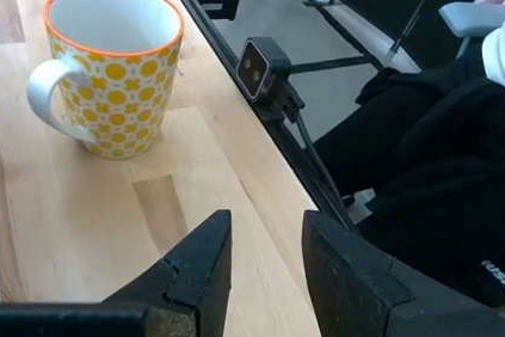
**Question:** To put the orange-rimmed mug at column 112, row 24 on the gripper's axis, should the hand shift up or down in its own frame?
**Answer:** Move the gripper up.

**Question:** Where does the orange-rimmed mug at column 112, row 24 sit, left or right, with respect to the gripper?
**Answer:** Going by the photo, left.

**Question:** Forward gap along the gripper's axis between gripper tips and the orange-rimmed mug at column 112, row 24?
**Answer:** Approximately 196 millimeters.

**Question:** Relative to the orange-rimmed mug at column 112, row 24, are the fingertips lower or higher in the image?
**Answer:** In the image, the fingertips appear lower than the orange-rimmed mug at column 112, row 24.

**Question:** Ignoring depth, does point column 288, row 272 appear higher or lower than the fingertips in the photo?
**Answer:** In the photo, point column 288, row 272 appears lower than the fingertips.

